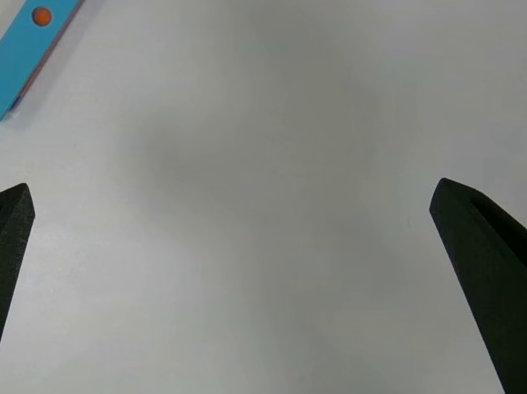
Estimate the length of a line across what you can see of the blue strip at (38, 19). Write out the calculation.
Physical size ≈ 2.2 cm
Edge pixels: (21, 8), (60, 33)
Apparent size = sqrt((60 - 21)^2 + (33 - 8)^2) = 46 px
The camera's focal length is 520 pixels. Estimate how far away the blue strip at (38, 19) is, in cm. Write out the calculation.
Depth = focal length * physical size / apparent size = 520 * 2.2 / 46 = 24.9 cm
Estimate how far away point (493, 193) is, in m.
0.291
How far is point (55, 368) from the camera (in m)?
0.279
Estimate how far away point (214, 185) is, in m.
0.276
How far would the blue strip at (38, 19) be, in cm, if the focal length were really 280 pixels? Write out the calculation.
Depth = focal length * physical size / apparent size = 280 * 2.2 / 46 = 13.4 cm
